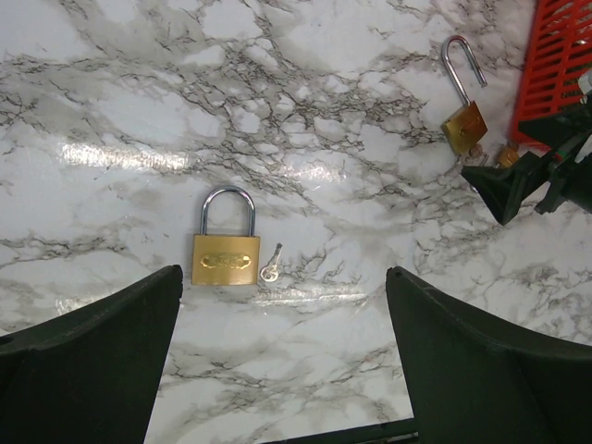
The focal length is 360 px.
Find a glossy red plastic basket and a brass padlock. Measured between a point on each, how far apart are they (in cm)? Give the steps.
Glossy red plastic basket: at (560, 48), depth ≈ 43.8 cm
Brass padlock: at (225, 259), depth ≈ 36.0 cm
Gap in the image plane ≈ 46.5 cm
Depth gap = 43.8 - 36.0 = 7.8 cm
Total distance = √(gap in the image plane² + depth gap²) = √(46.5² + 7.8²) = 47.1 cm
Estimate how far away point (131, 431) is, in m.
0.105
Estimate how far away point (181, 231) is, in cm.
35.8
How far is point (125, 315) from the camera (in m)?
0.102
